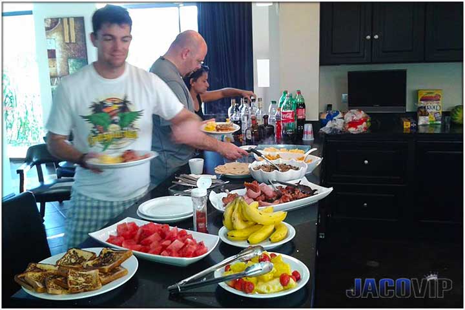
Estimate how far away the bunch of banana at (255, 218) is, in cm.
115.3
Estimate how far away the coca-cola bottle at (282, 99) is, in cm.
292.6
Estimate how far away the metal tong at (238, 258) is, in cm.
91.2
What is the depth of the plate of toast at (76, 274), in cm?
92.6
